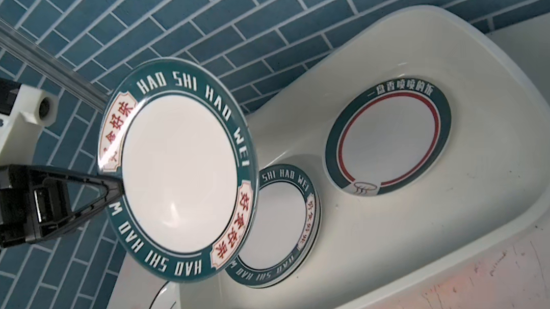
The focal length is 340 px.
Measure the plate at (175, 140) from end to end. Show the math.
Physical span: about 17.7 cm
Edge pixels: (156, 60), (201, 278)
Apparent span = sqrt((201 - 156)^2 + (278 - 60)^2) = 223 px
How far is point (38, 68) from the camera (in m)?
0.735
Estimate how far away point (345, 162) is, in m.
0.502
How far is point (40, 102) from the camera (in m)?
0.314
